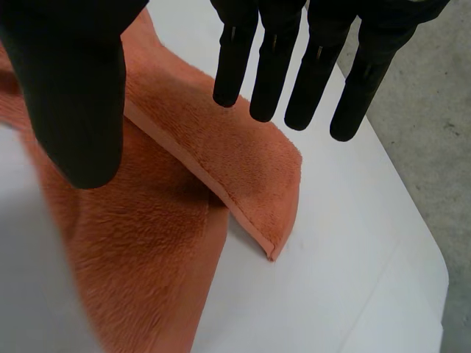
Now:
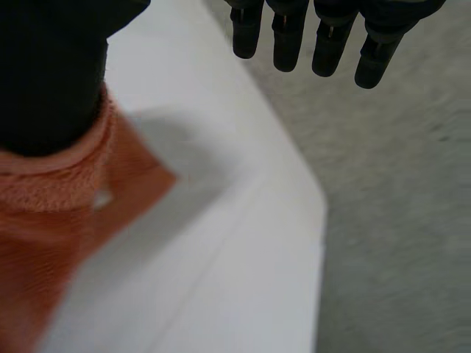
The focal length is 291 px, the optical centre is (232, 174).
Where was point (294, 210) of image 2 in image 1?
[415, 285]
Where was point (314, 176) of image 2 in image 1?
[437, 243]
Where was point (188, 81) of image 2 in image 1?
[333, 167]
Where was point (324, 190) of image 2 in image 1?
[447, 259]
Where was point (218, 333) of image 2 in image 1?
out of view
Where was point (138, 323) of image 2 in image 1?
out of view
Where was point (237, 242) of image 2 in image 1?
[366, 316]
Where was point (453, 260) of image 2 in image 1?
out of view
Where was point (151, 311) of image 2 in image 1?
out of view
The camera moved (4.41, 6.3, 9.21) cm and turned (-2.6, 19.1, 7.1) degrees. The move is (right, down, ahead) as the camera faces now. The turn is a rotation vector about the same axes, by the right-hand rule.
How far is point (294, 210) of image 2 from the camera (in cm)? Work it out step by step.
In image 1: (415, 285)
Lens distortion: small
Corrected for the turn = (415, 285) rotated by (2.6, -19.1, -7.1) degrees = (307, 242)
Parallax in y = 242 - 210 = 32 px
Pixels from centre = 242 - 174 = 68 px
Depth = (focal length * move down - pixels from centre * move ahead) / parallax = (291 * 6.3 - 68 * 9.21) / 32 = (1833.3 - 626.28) / 32 = 1207.02 / 32 = 37.7 cm
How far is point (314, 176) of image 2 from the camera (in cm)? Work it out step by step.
In image 1: (437, 243)
Lens distortion: small
Corrected for the turn = (437, 243) rotated by (2.6, -19.1, -7.1) degrees = (320, 204)
Parallax in y = 204 - 176 = 28 px
Pixels from centre = 204 - 174 = 30 px
Depth = (focal length * move down - pixels from centre * move ahead) / parallax = (291 * 6.3 - 30 * 9.21) / 28 = (1833.3 - 276.3) / 28 = 1557 / 28 = 55.6 cm
